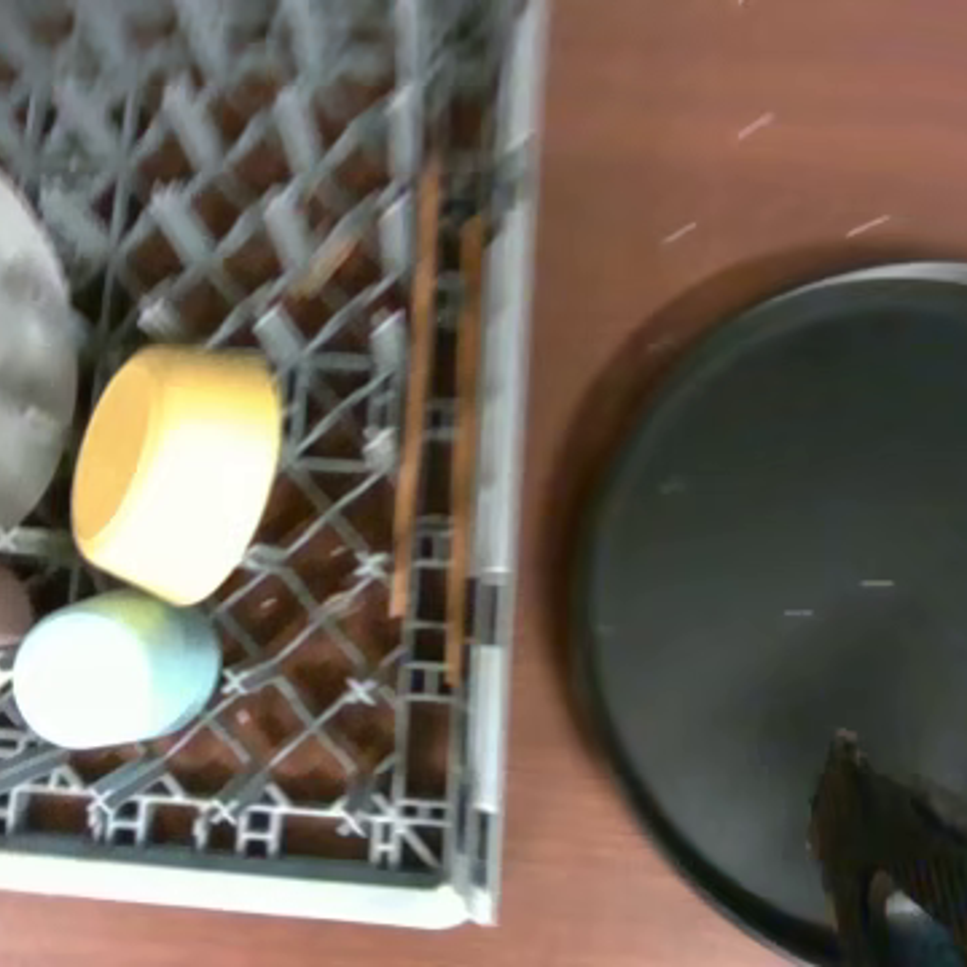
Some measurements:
- estimated width of the light-blue cup: 0.059 metres.
- the light-blue cup longest dimension: 0.091 metres.
